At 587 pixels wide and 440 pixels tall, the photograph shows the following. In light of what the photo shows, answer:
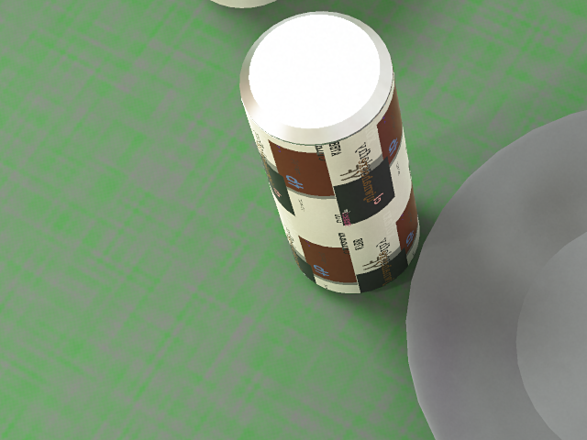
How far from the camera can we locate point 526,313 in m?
0.676

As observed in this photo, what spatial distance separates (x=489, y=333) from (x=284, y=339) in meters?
0.082

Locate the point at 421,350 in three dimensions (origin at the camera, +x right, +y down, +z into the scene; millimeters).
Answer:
(49, 50, 655)

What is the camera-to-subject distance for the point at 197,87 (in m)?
0.748

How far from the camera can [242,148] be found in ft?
2.400

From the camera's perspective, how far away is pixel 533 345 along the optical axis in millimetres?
670

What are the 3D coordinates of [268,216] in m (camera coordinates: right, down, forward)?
(-0.010, -0.001, 0.715)

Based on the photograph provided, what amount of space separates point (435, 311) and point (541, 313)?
1.73 inches

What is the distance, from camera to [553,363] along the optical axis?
0.665 m

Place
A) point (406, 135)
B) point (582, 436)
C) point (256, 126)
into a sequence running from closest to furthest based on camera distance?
point (256, 126) < point (582, 436) < point (406, 135)

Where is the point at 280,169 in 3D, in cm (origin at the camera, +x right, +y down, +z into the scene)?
(-0.5, -1.8, 60.5)

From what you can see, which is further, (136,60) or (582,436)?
(136,60)

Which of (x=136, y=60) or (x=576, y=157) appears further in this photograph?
(x=136, y=60)

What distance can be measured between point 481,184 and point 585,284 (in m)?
0.057

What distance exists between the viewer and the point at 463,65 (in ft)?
2.409

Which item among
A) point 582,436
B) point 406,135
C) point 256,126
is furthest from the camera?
point 406,135

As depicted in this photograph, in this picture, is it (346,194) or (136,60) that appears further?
(136,60)

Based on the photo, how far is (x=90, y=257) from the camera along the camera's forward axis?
0.718 metres

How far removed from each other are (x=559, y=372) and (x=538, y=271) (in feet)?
0.142

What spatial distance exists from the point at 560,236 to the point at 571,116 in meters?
0.048

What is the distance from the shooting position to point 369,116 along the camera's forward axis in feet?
1.898

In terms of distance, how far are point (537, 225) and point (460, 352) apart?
64 millimetres

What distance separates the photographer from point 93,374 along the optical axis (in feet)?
2.279
